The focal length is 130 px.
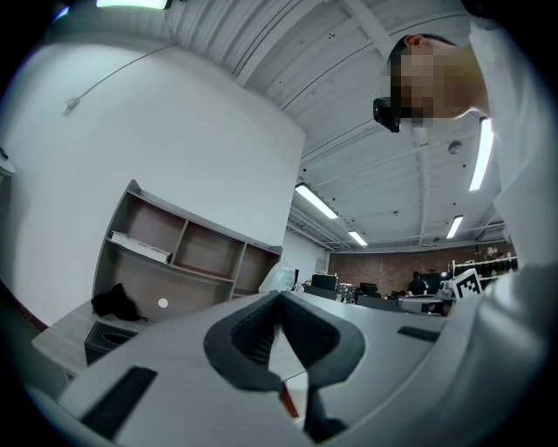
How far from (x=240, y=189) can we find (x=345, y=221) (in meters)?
3.564

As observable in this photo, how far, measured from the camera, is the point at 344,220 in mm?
3575

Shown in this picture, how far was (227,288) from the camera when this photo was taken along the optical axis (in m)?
0.638

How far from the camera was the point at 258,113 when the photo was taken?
1043 mm

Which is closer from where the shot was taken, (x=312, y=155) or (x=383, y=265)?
(x=312, y=155)

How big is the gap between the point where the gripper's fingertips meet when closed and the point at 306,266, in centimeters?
539.8

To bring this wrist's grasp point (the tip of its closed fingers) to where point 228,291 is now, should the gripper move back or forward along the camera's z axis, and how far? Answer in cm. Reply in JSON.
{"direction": "forward", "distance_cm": 50.8}

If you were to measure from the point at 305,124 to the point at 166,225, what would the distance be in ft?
6.149

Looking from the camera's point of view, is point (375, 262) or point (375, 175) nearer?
point (375, 175)

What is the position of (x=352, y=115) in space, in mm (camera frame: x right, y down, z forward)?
(893, -1314, 1177)

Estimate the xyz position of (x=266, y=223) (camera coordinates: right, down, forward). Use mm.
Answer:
(-88, -12, 944)

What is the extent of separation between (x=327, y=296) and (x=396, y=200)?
8.167ft

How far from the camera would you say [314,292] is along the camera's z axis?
2.636m

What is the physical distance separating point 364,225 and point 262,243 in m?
3.766

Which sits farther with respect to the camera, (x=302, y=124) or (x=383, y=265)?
(x=383, y=265)

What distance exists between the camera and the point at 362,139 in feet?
4.660

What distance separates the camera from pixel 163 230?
1.746 feet

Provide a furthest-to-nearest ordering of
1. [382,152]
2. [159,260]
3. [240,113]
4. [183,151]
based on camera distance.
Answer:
[382,152], [240,113], [183,151], [159,260]

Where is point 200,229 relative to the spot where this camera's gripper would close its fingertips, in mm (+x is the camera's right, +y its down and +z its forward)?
(-424, -30, 533)

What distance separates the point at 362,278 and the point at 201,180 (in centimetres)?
583.1

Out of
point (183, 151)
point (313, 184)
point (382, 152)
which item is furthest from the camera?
point (313, 184)

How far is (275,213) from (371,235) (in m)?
4.411

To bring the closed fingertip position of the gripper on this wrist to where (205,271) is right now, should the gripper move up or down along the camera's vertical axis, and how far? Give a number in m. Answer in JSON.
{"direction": "down", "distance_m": 0.195}

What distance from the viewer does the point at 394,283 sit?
350.7cm

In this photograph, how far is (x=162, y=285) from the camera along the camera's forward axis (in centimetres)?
49.1

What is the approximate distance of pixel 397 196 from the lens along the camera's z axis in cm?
211.2

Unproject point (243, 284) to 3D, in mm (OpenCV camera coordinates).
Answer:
(-220, 377, 775)
